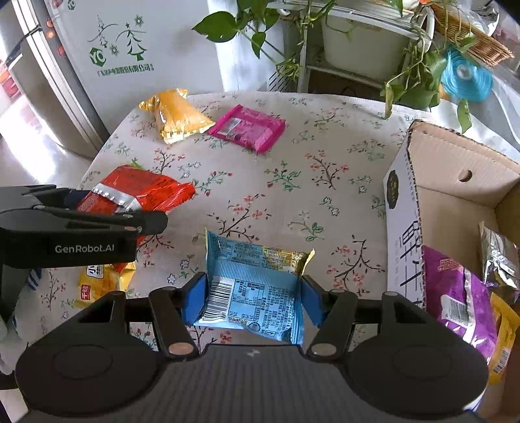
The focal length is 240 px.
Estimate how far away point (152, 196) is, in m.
0.172
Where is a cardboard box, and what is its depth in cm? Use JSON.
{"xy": [445, 182], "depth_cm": 20.2}
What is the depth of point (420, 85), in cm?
24.6
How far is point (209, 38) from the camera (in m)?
0.236
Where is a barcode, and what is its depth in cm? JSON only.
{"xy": [215, 312], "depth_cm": 12.4}
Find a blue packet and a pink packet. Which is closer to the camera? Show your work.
Blue packet: pixel (255, 284), depth ≈ 13.1 cm
Pink packet: pixel (250, 128), depth ≈ 29.0 cm
Comparison: 13.1 < 29.0
Closer to the camera: blue packet
